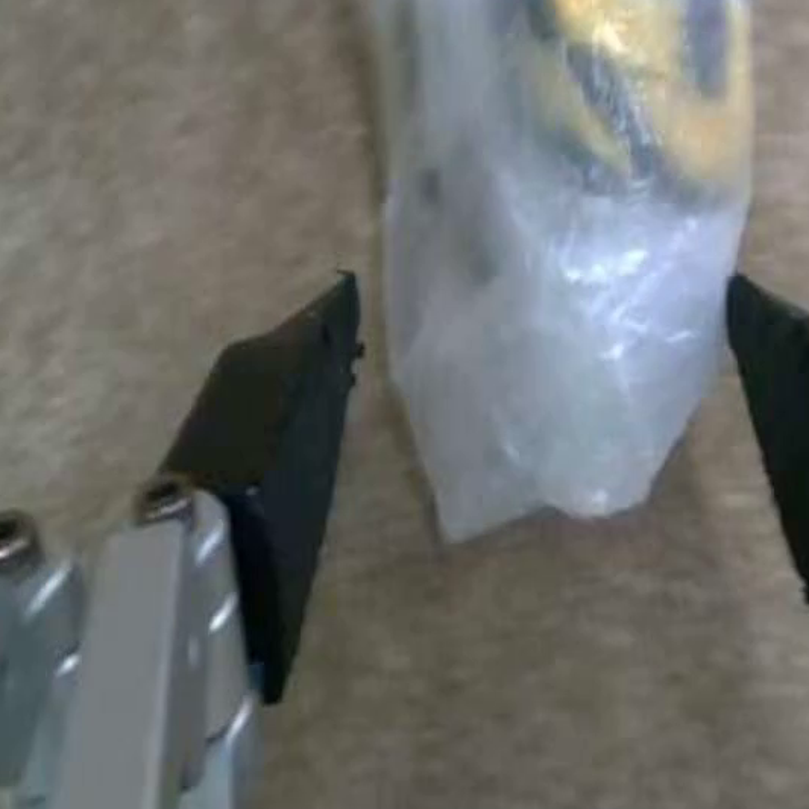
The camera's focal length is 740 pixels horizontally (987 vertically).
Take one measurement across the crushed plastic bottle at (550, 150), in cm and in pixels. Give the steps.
Physical size: about 6.9 cm
Edges: (385, 170), (751, 127)
Apparent size = sqrt((751 - 385)^2 + (170 - 127)^2) = 369 px
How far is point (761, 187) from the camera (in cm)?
16.5
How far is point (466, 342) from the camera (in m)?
0.13
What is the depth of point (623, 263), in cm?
12.1
